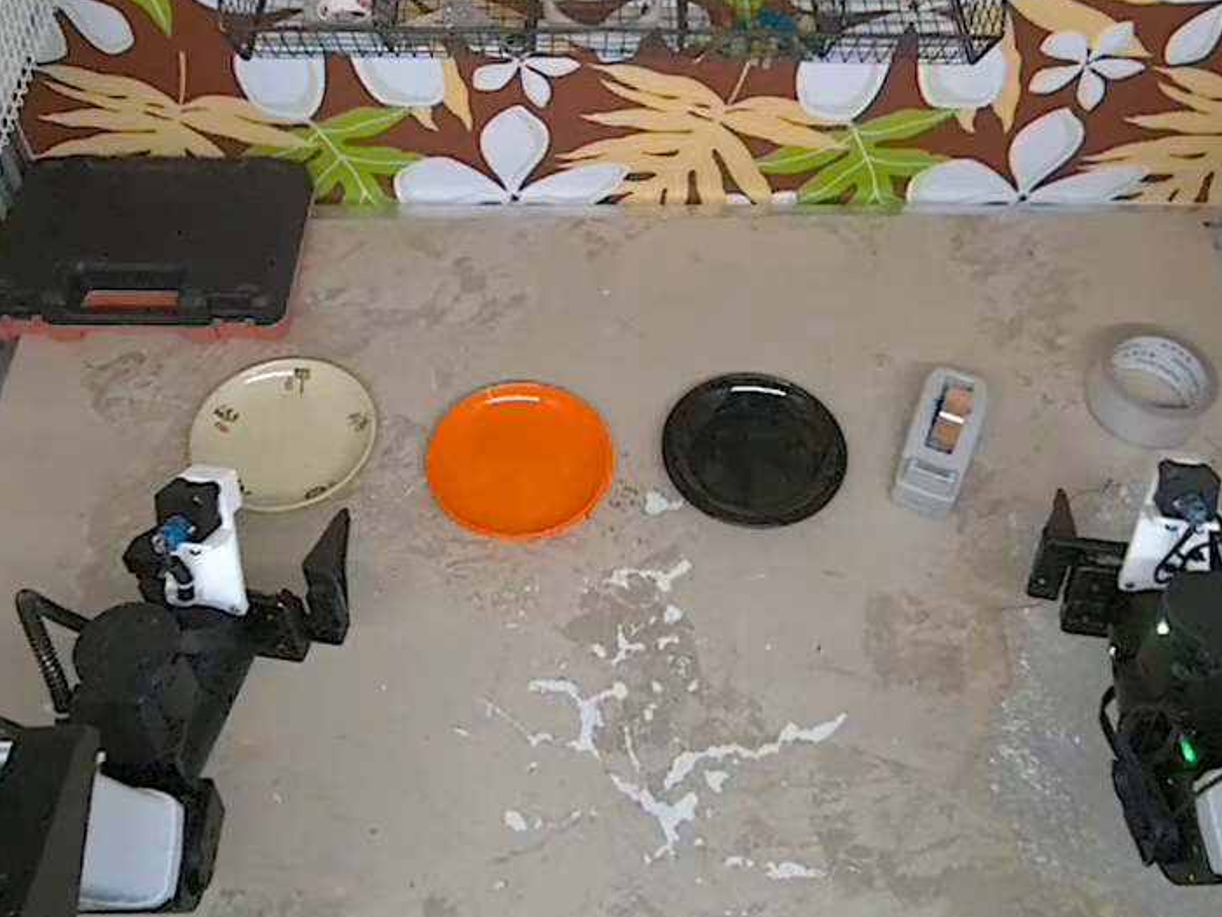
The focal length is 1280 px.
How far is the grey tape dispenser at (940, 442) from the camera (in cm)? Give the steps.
Real span ≈ 12.8 cm
Edge pixels: (916, 516), (965, 368)
Apparent span = √((965 − 916)² + (516 − 368)²) = 156 px
Depth = focal length × real span ÷ apparent span = 1280 × 12.8 ÷ 156 = 105.0 cm
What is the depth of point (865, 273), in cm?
119.2
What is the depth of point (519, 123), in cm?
118.6
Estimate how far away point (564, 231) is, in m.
1.224
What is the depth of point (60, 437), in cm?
107.3
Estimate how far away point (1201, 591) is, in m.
0.722
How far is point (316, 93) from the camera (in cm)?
116.4
